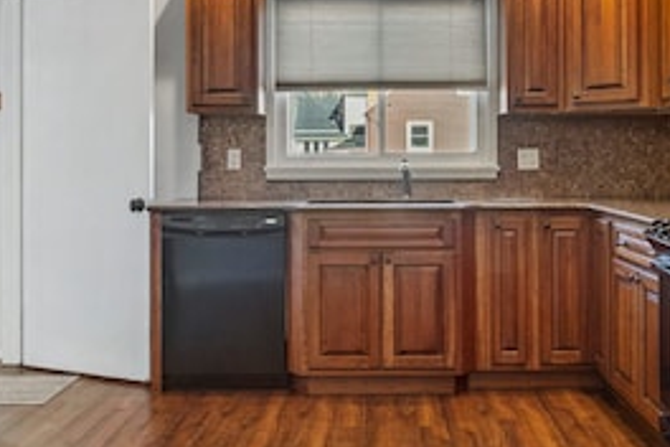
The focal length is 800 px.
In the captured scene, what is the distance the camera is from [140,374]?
4150mm

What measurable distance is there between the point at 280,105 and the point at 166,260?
111 cm

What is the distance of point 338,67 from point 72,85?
141cm

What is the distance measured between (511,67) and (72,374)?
2773 mm

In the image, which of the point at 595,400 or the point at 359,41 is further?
the point at 359,41

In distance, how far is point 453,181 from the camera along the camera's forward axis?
4491mm

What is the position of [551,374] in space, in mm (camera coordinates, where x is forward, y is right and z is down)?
(3891, 1056, 723)

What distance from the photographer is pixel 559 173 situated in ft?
14.5

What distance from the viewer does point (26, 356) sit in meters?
4.44

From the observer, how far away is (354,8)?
14.5ft

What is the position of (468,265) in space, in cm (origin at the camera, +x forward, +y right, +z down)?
(385, 65, 19)

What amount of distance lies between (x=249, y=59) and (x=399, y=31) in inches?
35.0

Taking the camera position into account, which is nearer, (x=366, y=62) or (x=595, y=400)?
(x=595, y=400)

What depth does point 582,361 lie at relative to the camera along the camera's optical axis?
382cm

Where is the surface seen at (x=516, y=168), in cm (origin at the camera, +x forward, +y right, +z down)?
(443, 102, -31)

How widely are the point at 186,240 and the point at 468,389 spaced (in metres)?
1.55

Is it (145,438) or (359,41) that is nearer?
(145,438)

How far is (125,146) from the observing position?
412cm

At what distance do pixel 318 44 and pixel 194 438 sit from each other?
2214mm

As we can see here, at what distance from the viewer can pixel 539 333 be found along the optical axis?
3.83 meters

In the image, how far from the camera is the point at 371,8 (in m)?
4.43
